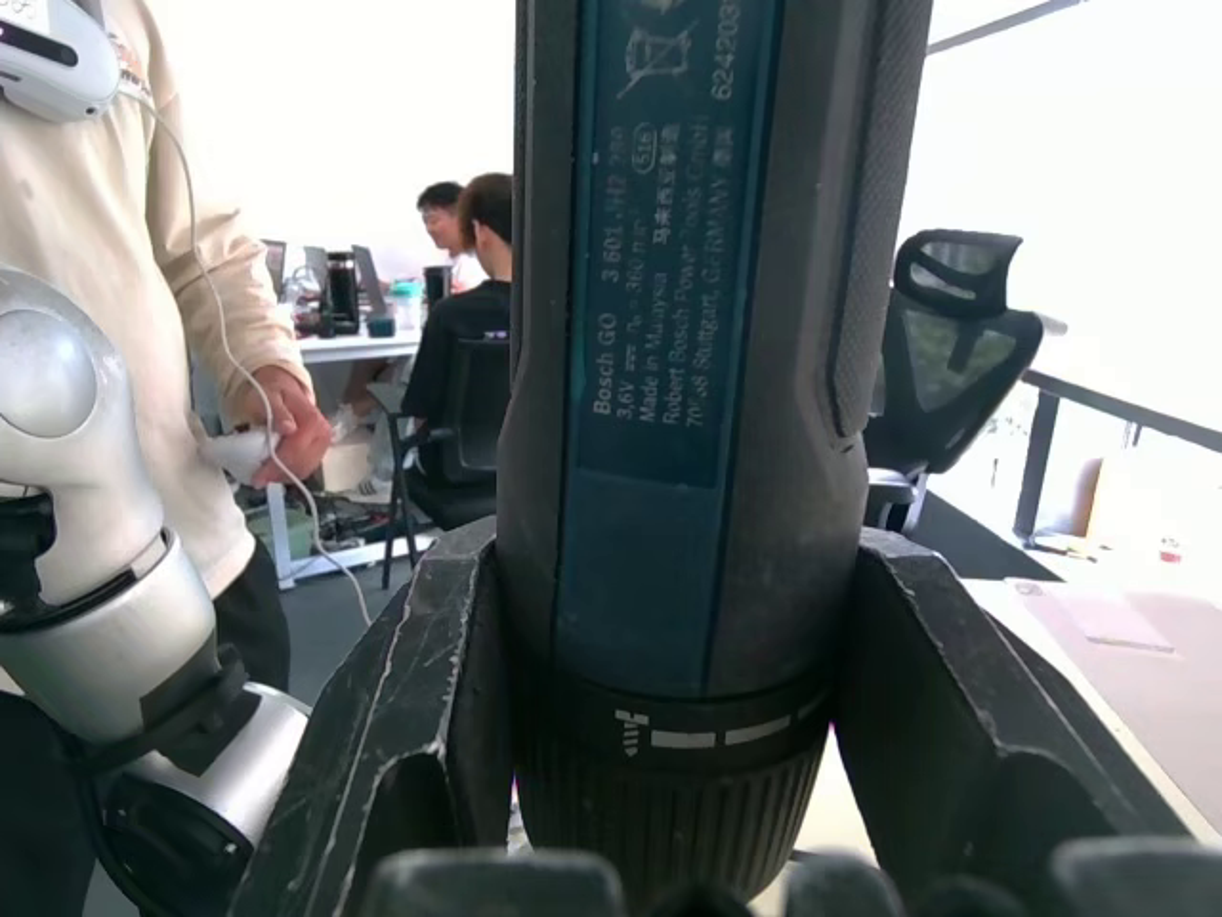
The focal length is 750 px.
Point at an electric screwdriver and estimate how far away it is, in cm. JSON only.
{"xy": [711, 170], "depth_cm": 5.9}
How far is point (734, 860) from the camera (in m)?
0.08
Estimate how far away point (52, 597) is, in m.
0.23
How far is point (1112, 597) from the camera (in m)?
0.65
